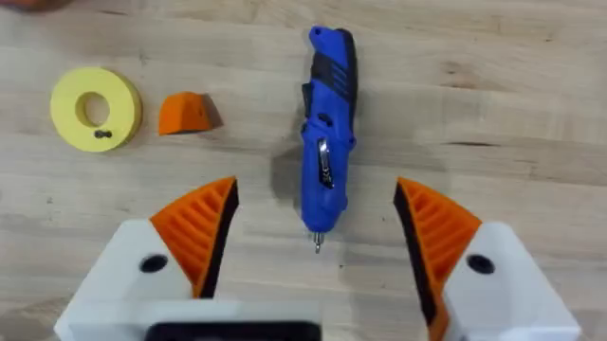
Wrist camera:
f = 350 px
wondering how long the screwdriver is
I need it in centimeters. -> 20
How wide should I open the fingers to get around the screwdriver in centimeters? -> 5
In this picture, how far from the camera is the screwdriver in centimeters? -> 34
